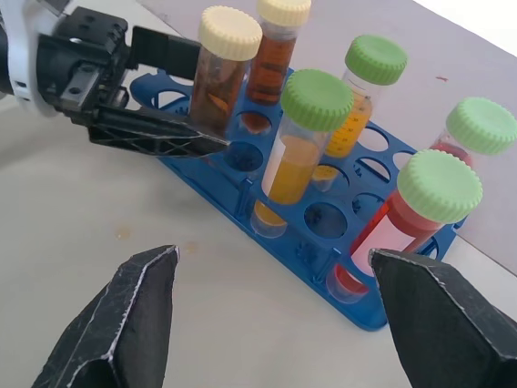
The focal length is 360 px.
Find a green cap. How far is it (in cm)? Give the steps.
Location: (439, 186)
Edges: (408, 162), (470, 211)
Span in the image = sqrt((470 - 408)**2 + (211 - 162)**2) = 79 px
Actual span ~ 3.4 cm
Distance from the camera = focal length * actual span / span in the image = 360 * 3.4 / 79 = 15.5 cm
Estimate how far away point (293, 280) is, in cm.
25.6
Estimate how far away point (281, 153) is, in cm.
20.2
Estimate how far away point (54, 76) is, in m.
0.19
